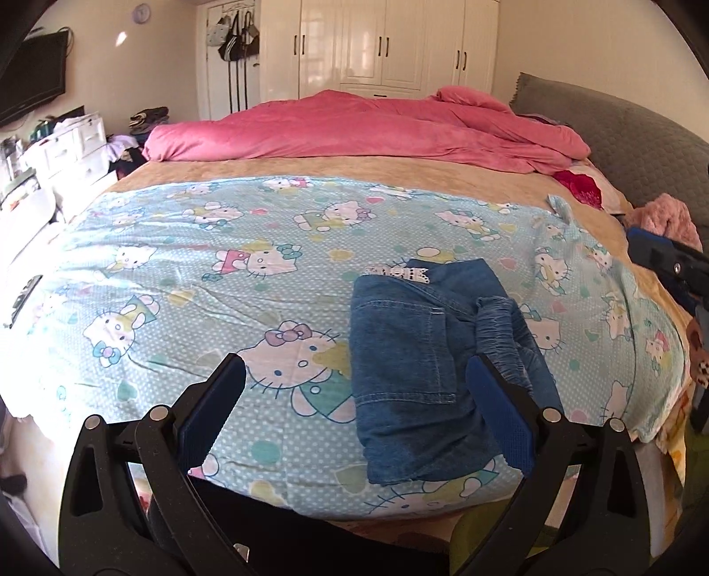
**Relative to the spot at (x=298, y=450), how far back does the spot at (x=296, y=56) sit?
A: 143 inches B: 97 inches C: 66 inches**
C

**The spot at (x=197, y=84) and the spot at (x=449, y=340): distance?
A: 148 inches B: 92 inches C: 57 inches**
A

**Would you say the spot at (x=330, y=248) sits under 30 inches away from the camera?
A: Yes B: No**
A

**At what distance from the camera does the spot at (x=392, y=377) appear?
A: 23 inches B: 7 inches C: 13 inches D: 41 inches**
B

